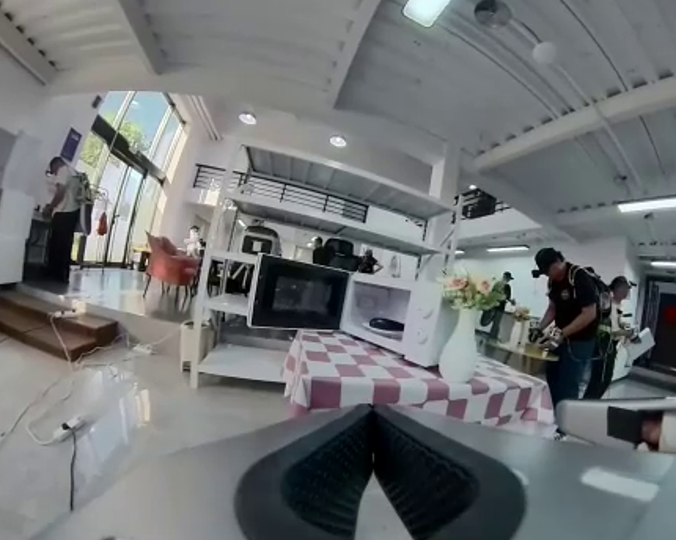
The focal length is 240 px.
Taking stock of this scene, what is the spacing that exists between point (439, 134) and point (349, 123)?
42.54 inches

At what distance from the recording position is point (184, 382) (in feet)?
5.293

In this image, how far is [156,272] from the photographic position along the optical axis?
2925 millimetres

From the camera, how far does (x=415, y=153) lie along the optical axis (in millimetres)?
2589

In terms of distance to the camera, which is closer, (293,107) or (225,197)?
(225,197)

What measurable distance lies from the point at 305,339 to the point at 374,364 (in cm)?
25.8

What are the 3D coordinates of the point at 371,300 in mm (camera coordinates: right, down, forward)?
(152, 139, 1059)

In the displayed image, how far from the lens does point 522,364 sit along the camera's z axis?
1.454 meters

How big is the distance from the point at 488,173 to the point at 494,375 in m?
3.106

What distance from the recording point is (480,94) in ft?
5.617

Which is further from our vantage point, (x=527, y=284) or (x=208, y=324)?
(x=527, y=284)

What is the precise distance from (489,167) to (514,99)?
1.021 meters

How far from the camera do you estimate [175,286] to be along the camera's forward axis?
327.4cm

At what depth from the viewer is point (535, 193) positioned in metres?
2.853

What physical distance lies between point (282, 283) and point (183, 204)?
6356mm

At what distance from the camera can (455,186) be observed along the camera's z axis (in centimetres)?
255.9

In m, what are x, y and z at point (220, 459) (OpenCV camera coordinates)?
(-0.038, 0.056, 0.057)

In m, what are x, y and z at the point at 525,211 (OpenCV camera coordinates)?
(2.881, -0.995, 2.976)

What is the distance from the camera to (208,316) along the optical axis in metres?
2.034

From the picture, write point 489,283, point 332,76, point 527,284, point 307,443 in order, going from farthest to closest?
point 527,284, point 332,76, point 489,283, point 307,443

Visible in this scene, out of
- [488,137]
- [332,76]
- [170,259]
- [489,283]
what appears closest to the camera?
[489,283]

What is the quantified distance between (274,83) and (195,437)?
305.1cm

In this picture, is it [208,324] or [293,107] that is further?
[293,107]
